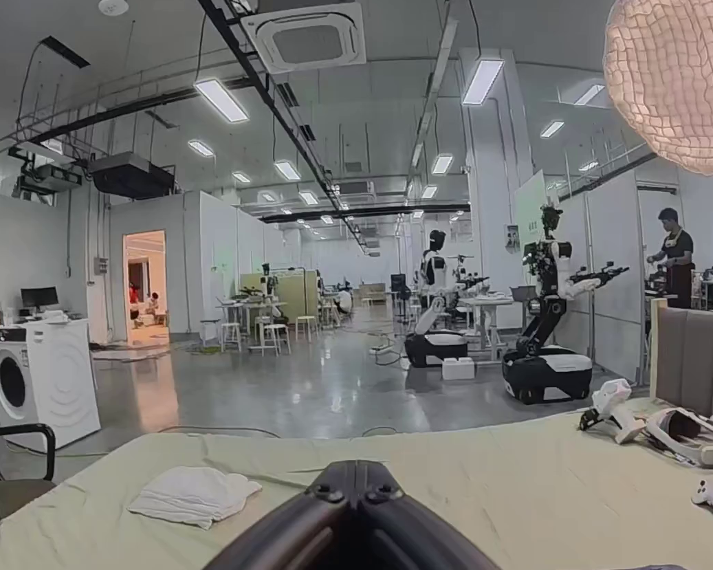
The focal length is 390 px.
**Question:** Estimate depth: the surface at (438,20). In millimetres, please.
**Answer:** 5204 millimetres or so.

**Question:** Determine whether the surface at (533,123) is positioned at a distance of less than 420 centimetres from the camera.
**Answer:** no

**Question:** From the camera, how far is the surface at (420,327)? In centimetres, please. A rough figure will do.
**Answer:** Roughly 442 centimetres from the viewpoint.

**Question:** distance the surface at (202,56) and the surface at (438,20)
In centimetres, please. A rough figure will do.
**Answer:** Close to 386 centimetres.

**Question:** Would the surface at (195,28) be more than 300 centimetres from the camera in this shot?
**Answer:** yes

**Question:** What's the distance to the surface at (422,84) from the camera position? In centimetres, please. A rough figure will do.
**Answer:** It's roughly 705 centimetres from the lens.

